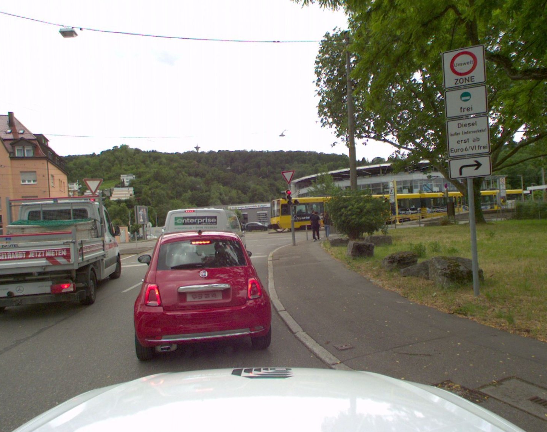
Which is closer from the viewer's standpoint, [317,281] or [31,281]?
[31,281]

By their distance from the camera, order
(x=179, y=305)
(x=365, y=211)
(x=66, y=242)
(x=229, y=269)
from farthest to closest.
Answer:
(x=365, y=211) → (x=66, y=242) → (x=229, y=269) → (x=179, y=305)

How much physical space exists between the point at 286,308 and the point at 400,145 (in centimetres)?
1478

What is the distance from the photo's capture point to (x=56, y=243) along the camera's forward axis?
7.91 metres

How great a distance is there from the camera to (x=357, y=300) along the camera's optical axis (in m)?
6.57

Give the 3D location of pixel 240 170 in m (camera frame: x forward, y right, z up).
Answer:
(36.86, -3.39, 4.45)

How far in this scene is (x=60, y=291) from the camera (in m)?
6.34

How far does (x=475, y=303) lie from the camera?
5599 mm

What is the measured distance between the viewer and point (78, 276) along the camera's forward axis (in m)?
8.10

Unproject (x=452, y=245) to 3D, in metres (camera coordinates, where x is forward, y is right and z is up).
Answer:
(12.84, 6.07, -1.03)

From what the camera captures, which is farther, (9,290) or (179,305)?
(9,290)

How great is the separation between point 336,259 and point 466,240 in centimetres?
596

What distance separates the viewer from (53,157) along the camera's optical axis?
5231cm

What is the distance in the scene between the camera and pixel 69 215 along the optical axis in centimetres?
862

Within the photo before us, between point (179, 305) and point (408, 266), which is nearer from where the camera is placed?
point (179, 305)

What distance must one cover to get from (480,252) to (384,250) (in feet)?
9.58

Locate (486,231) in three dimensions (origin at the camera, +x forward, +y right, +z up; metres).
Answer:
(18.37, 10.33, -0.77)

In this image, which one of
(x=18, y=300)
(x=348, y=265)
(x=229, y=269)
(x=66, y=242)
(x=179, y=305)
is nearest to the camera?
(x=179, y=305)

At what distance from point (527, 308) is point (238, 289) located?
397 cm

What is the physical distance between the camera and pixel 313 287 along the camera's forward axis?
7951mm

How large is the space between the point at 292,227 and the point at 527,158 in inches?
792

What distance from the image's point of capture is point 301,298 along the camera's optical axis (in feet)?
23.2

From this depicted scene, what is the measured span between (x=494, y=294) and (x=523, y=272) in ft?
6.62
